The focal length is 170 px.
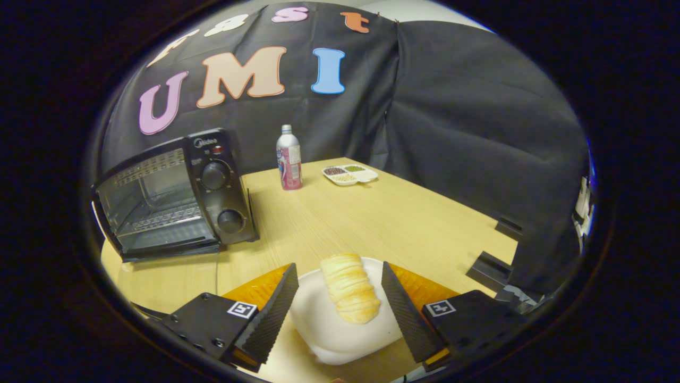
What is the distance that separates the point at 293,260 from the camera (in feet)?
0.739

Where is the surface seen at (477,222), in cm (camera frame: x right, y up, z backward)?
(30.6, -6.3, -30.7)

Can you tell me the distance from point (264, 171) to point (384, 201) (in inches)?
19.62

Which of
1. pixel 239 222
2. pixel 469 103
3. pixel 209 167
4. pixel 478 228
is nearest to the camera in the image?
pixel 209 167

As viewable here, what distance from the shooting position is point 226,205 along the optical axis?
20.2 cm

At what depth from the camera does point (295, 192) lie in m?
0.437

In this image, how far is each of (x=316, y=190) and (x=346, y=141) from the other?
0.484m

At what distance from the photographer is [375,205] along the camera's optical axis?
1.263ft

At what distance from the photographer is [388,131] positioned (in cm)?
90.3

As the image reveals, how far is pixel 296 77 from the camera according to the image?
0.527m

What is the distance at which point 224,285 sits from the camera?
0.519ft

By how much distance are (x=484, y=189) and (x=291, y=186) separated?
2.590ft

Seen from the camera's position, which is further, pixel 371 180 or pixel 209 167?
pixel 371 180

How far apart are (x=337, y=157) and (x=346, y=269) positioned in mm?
729

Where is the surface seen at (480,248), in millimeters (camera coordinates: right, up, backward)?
(249, -105, -231)

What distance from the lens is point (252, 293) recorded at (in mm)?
82

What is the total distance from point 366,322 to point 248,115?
0.752m

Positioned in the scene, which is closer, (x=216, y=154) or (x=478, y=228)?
(x=216, y=154)

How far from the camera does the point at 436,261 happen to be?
0.221 metres

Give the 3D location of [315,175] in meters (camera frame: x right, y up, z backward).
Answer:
(-0.092, 0.087, -0.564)

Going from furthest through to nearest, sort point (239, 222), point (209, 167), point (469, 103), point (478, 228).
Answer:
1. point (469, 103)
2. point (478, 228)
3. point (239, 222)
4. point (209, 167)

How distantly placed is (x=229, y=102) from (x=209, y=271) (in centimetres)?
65.0

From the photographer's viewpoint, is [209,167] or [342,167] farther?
[342,167]
